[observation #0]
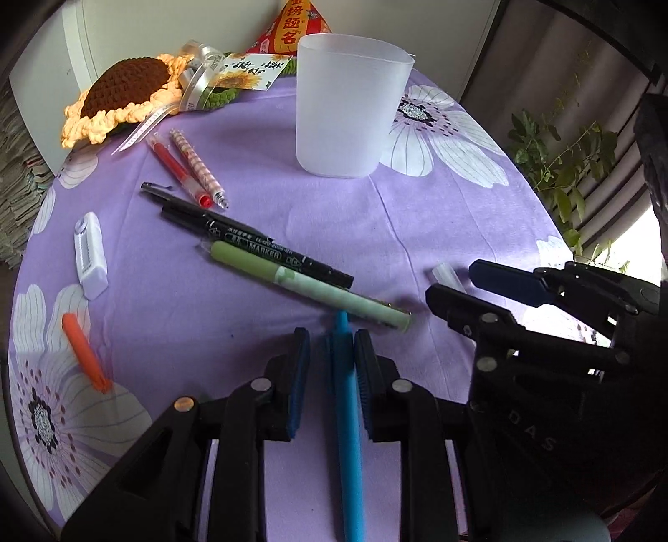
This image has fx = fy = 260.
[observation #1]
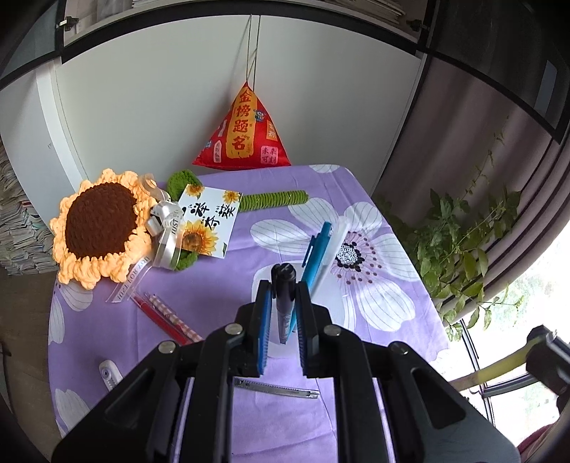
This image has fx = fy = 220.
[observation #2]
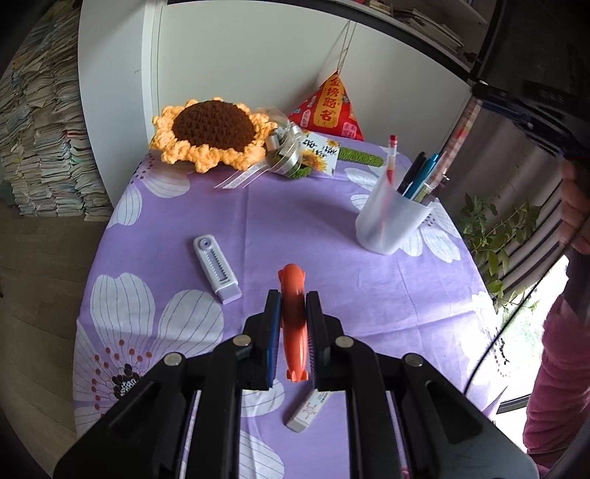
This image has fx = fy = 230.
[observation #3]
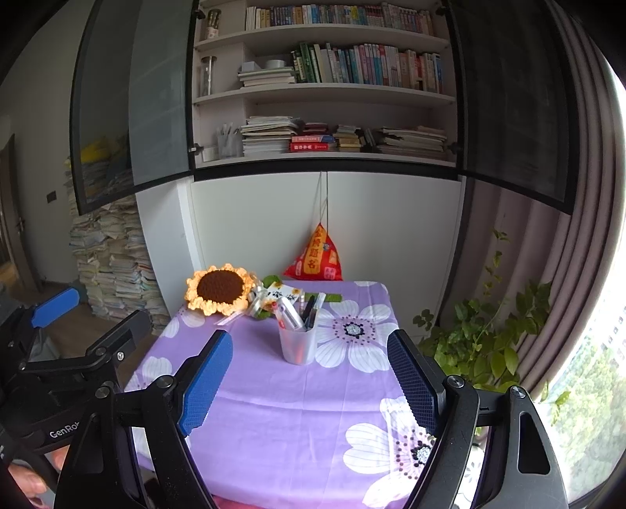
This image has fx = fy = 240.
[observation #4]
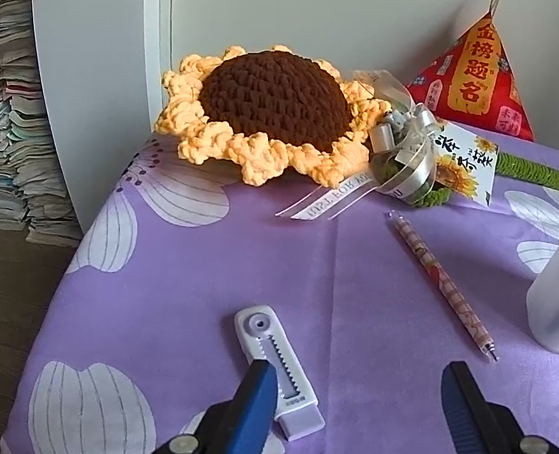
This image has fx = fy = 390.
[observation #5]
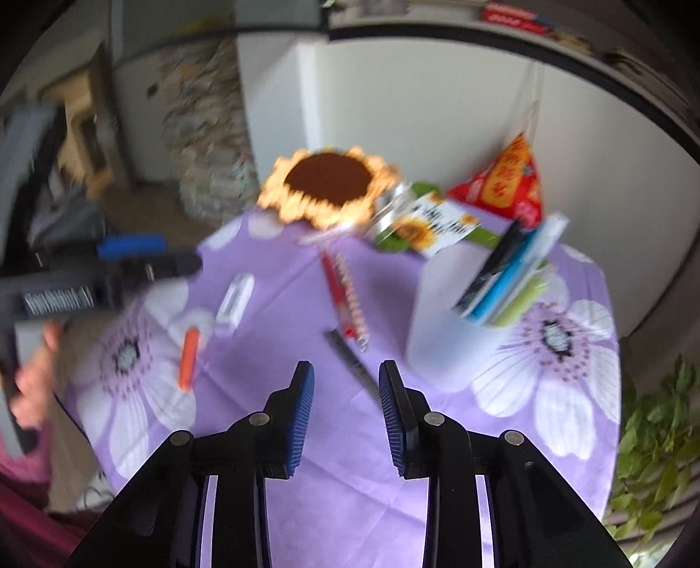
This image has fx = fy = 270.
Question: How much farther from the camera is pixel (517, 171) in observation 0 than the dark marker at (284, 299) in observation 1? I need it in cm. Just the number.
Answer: 11.3

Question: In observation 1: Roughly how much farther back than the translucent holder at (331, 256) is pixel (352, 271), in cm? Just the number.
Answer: 13.0

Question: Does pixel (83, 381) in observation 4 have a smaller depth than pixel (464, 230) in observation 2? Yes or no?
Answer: yes

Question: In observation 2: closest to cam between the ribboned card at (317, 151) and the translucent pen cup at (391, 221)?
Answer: translucent pen cup

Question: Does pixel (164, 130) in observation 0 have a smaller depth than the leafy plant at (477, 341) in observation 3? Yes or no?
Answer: yes

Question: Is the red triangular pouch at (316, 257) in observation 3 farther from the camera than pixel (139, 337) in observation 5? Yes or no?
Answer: yes

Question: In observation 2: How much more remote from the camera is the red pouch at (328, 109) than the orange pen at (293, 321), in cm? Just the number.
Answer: 37.3

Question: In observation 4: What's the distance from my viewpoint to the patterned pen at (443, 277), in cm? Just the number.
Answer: 25.0

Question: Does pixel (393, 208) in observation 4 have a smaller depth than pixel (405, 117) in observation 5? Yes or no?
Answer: yes

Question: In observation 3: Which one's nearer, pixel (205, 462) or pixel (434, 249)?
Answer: pixel (205, 462)

